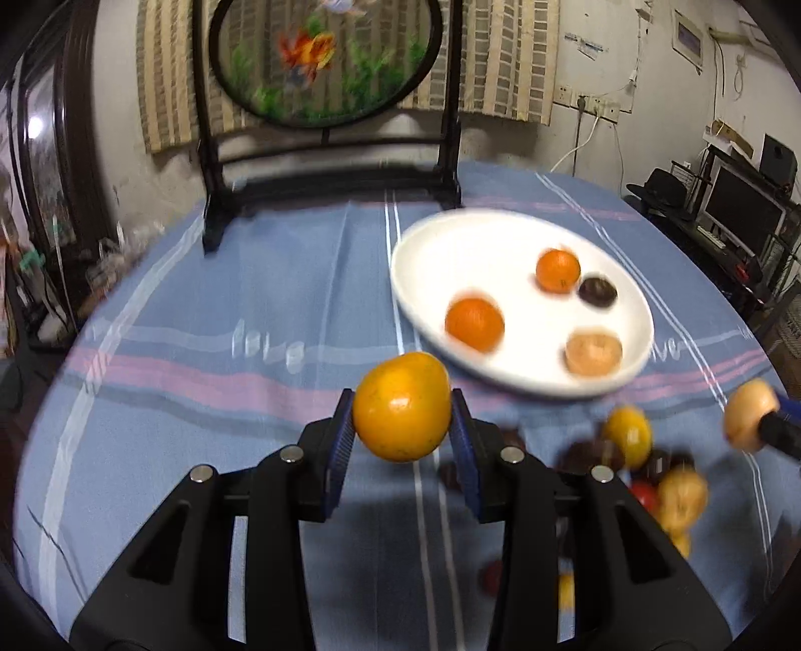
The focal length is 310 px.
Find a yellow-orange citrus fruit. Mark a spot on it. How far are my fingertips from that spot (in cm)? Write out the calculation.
Where the fingertips would meet: pixel (400, 397), depth ≈ 13.1 cm
Yellow-orange citrus fruit: pixel (402, 407), depth ≈ 9.6 cm
Forward = object depth - fingertip depth = 9.6 - 13.1 = -3.5 cm
Right of the fingertips ≈ 0.1 cm
Down from the fingertips ≈ -0.6 cm
Distance = sqrt(forward^2 + right^2 + down^2) = sqrt((-3.5)^2 + 0.1^2 + (-0.6)^2) = 3.6 cm
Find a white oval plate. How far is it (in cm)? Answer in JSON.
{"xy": [435, 241], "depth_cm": 31.5}
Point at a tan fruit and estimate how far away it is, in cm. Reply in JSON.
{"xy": [594, 353], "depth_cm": 18.2}
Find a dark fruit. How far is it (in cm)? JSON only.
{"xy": [596, 291], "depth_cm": 25.5}
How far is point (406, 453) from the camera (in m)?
0.095
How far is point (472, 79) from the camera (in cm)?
74.2
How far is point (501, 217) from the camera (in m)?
0.343
